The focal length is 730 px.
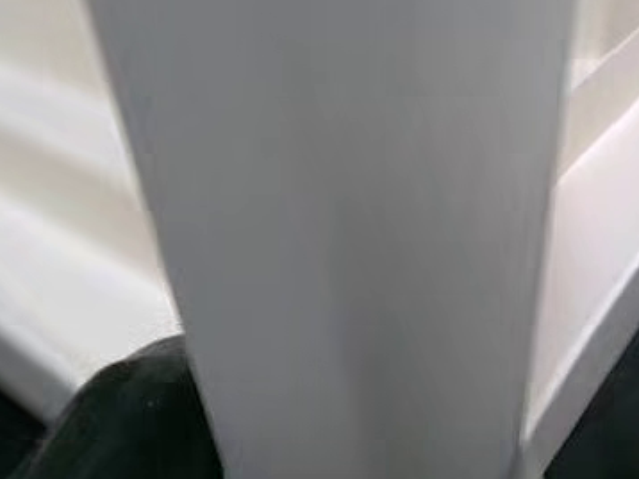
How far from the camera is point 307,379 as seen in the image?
66 mm

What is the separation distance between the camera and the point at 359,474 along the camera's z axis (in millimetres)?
69

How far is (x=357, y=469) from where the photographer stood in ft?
0.226

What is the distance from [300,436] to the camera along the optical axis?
0.228 feet

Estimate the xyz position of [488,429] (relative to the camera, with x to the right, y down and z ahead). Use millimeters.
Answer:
(18, 20, 74)

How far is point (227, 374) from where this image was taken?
0.072 m

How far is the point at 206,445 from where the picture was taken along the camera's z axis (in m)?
0.072

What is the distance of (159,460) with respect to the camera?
0.067m

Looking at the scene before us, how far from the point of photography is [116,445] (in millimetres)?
66

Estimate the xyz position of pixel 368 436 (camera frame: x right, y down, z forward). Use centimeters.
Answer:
(0.5, 1.9, 6.7)

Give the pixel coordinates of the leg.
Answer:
[350,227]
